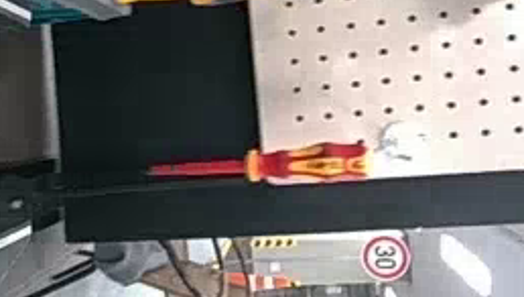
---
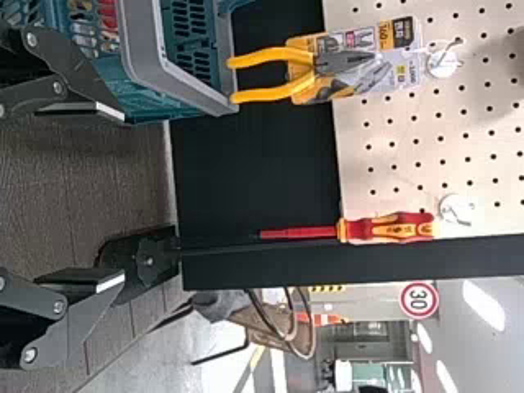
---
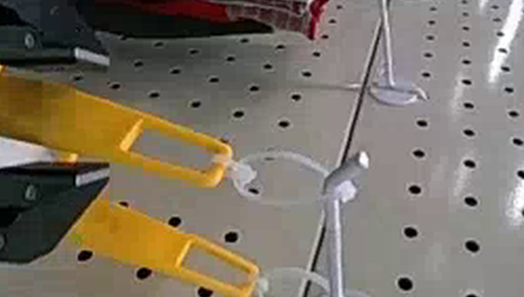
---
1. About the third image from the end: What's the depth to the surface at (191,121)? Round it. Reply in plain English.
From the look of it, the surface at (191,121) is 51 cm from the camera.
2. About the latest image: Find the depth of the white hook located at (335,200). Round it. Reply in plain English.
The white hook located at (335,200) sits 13 cm from the camera.
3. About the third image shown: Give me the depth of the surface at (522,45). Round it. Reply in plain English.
Looking through the camera, the surface at (522,45) is about 36 cm away.
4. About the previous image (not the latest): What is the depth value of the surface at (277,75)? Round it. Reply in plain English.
Relative to the camera, the surface at (277,75) sits at a depth of 51 cm.
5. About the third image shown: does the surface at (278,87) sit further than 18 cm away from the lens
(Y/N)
Y
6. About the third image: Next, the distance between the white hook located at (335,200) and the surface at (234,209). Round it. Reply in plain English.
Measured point to point, the white hook located at (335,200) and the surface at (234,209) are 11 cm apart.
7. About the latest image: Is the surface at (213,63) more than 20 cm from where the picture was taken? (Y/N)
Y
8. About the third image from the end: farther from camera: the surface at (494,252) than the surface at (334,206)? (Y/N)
Y
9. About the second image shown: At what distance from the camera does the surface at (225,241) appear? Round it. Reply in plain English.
The surface at (225,241) is at a depth of 54 cm.
